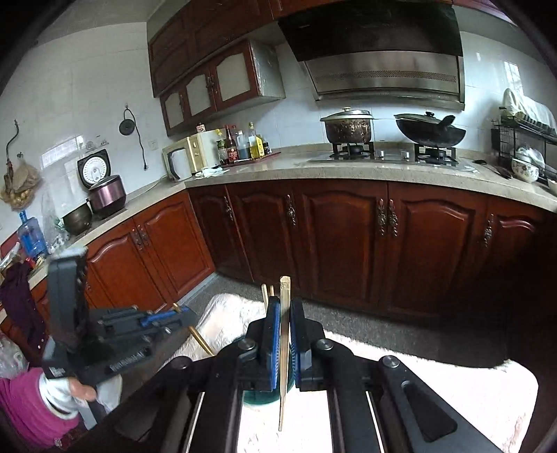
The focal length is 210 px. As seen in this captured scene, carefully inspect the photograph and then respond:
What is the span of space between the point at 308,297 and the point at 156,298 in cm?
97.6

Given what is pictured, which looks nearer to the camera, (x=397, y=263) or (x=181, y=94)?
(x=397, y=263)

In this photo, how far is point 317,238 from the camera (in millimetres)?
969

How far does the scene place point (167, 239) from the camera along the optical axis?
4.021 feet

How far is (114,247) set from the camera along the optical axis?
3.035ft

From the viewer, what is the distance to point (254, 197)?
103.1cm

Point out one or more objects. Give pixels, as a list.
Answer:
- pale chopstick [284,348]

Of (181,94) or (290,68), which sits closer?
(290,68)

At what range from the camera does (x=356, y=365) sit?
6.7 centimetres

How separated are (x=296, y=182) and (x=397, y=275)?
58.8cm

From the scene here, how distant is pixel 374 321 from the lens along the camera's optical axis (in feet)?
3.397

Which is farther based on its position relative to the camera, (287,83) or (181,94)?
(181,94)

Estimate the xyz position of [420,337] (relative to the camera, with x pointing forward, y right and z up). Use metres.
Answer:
(0.857, 0.704, -0.469)

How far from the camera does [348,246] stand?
0.899m

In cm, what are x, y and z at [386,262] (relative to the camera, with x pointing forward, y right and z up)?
(82.7, 44.1, -7.0)

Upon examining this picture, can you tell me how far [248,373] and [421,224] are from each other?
31.72 inches

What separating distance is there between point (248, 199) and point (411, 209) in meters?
0.757

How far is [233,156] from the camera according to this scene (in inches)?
51.46
